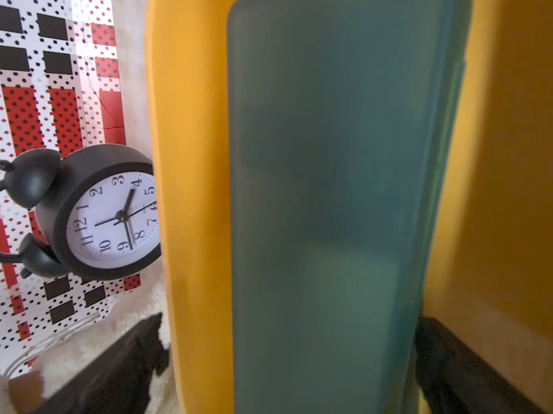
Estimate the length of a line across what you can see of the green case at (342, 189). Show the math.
Actual size ≈ 6.8 cm
Opposite edges: (231, 189), (440, 189)
Size in the image = 440 - 231 = 209 px
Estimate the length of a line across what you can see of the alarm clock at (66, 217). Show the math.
Actual size ≈ 7.1 cm
Opposite edges: (62, 159), (70, 272)
Size in the image = √((70 - 62)² + (272 - 159)²) = 113 px
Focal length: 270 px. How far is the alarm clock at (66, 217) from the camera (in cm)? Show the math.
Depth = focal length · actual size / size in the image = 270 · 7.1 / 113 = 17.0 cm
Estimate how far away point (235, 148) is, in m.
0.099
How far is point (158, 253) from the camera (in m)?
0.225
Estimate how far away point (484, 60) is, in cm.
9.0
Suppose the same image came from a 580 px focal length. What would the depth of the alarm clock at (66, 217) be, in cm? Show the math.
Depth = focal length · actual size / size in the image = 580 · 7.1 / 113 = 36.4 cm
